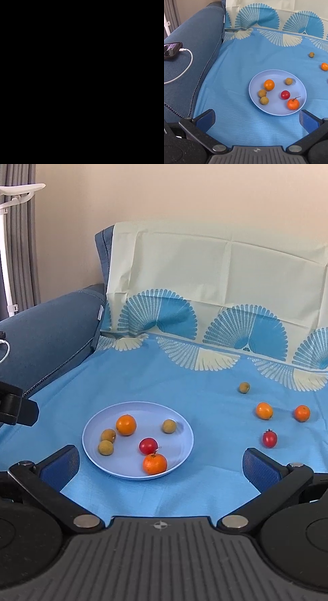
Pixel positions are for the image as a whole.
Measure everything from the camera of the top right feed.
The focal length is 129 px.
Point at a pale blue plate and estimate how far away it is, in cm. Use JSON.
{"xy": [298, 87], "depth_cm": 45.5}
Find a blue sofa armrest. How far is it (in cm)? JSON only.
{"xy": [175, 70], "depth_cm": 29.7}
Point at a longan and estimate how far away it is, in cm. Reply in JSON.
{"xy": [311, 54], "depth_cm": 59.6}
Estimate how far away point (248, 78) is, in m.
0.482
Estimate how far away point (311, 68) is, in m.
0.552
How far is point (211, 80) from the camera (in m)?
0.441
